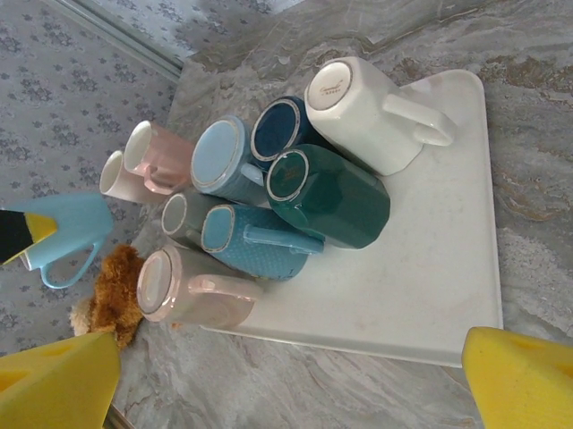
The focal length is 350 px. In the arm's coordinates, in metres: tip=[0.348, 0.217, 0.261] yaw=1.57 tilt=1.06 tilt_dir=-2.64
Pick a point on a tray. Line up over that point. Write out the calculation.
Tray: pixel (405, 297)
Where the gripper would land: (499, 360)
Gap right in the image: about -0.064 m
Gap up in the image: about 0.057 m
Image right, in the arm's axes = (cos(yaw), sin(yaw)) = (cos(1.57), sin(1.57)) = (0.001, 1.000)
Image up, in the arm's axes = (-sin(yaw), cos(yaw)) = (-1.000, 0.001)
Move = gap right * image right + gap up * image up = -0.064 * (0.001, 1.000) + 0.057 * (-1.000, 0.001) = (-0.057, -0.064) m
Target = tip + move = (0.348, 0.217) + (-0.057, -0.064) = (0.291, 0.153) m
Length of the move = sqrt((-0.057)^2 + (-0.064)^2) = 0.086 m
Already lined up (within 0.02 m)? 0.086 >= 0.02, so no
